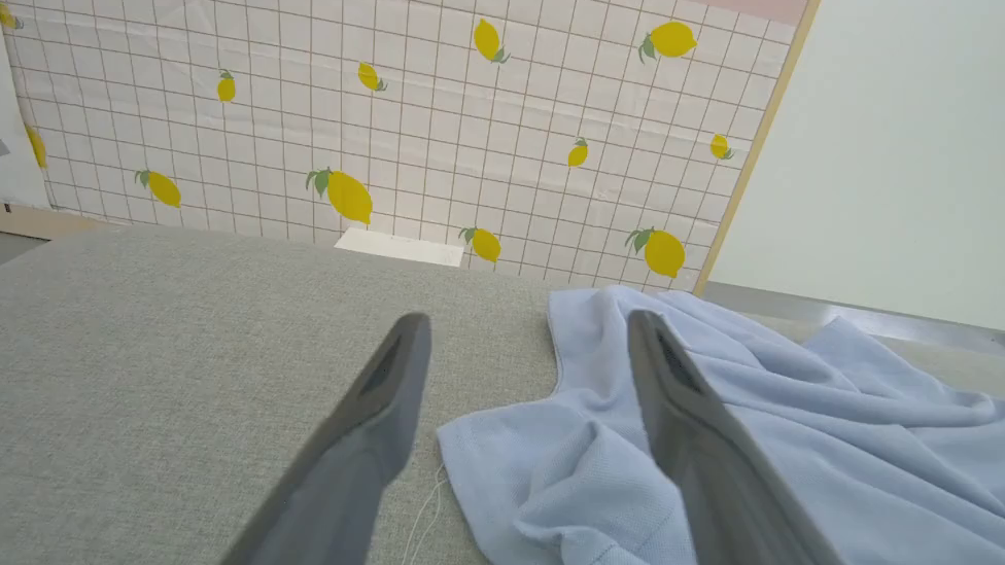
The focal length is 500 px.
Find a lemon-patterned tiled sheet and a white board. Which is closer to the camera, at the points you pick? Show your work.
Lemon-patterned tiled sheet: pixel (288, 91), depth ≈ 82.9 cm
White board: pixel (957, 193), depth ≈ 105.5 cm
Compare the depths: 82.9 < 105.5
Closer: lemon-patterned tiled sheet
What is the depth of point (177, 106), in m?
0.845
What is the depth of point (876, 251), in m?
1.129
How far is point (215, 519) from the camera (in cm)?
20.5
